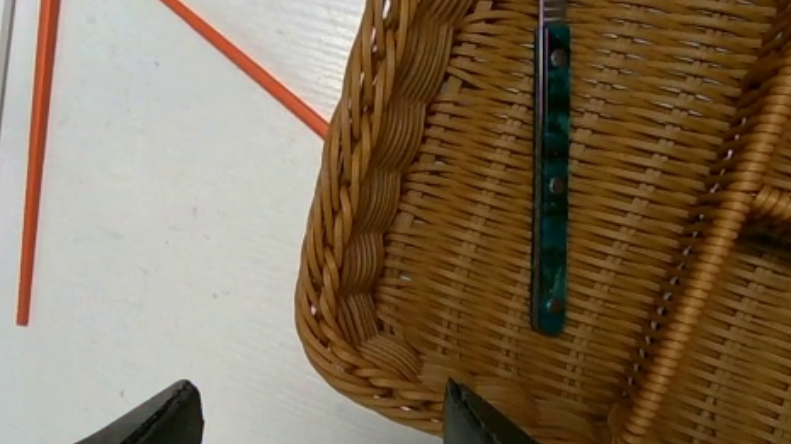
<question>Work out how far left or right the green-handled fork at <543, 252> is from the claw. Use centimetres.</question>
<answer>8.0 cm right.</answer>
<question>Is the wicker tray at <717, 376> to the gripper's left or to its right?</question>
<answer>Right.</answer>
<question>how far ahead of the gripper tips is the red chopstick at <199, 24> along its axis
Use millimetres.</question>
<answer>~210 mm.</answer>
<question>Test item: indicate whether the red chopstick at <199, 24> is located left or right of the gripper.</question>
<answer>Left.</answer>
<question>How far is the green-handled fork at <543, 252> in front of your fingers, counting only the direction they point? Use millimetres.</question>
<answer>~102 mm.</answer>
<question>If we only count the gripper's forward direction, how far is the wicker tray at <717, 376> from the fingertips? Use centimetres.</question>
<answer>~6.4 cm.</answer>
